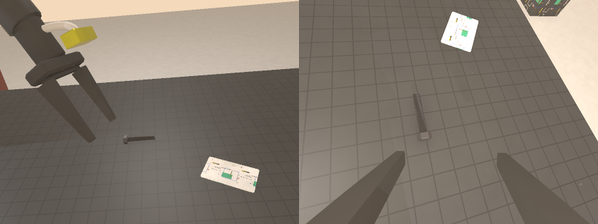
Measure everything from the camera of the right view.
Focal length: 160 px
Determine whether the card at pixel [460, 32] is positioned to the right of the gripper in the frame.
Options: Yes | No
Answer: Yes
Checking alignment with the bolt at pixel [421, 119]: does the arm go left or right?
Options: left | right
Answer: left
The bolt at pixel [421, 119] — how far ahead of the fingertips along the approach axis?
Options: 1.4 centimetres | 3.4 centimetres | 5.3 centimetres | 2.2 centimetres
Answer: 5.3 centimetres
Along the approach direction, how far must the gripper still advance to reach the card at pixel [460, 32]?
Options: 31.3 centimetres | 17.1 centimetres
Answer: 17.1 centimetres
